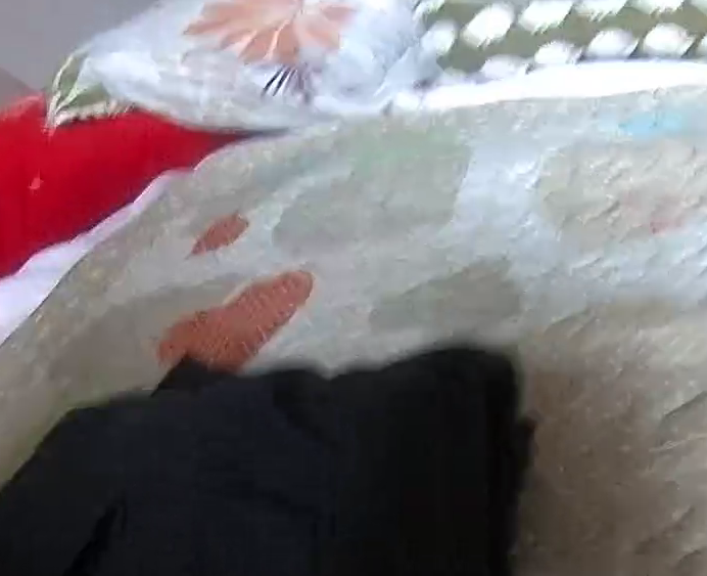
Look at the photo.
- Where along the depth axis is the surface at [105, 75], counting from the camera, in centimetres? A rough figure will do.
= 65
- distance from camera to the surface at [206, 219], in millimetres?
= 486
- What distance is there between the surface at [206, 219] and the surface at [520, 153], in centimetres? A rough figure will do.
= 24
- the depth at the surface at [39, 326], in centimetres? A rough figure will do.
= 47
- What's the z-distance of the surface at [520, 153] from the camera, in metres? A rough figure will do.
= 0.38
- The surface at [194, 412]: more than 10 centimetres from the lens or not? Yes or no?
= yes
